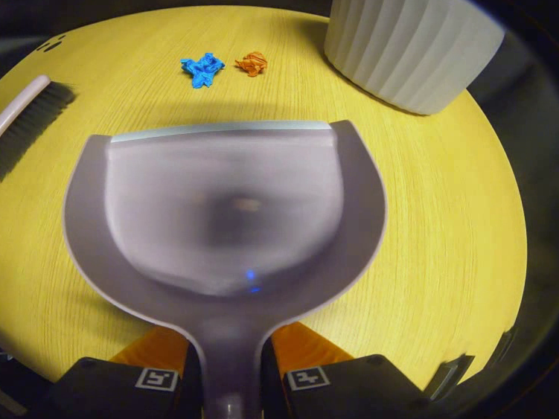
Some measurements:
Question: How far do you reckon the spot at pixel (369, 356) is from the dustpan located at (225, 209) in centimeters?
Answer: Around 13.1 cm

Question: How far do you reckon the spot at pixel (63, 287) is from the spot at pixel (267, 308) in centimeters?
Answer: Around 15.3 cm

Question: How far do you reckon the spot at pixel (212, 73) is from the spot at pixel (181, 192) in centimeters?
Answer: Around 15.6 cm

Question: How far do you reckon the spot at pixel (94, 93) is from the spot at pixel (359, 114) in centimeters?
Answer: Around 29.9 cm

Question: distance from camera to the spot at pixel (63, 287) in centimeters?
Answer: Around 11.4 cm

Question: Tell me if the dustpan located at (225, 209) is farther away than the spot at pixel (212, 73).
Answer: Nope

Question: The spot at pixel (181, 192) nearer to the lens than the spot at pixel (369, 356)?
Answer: Nope

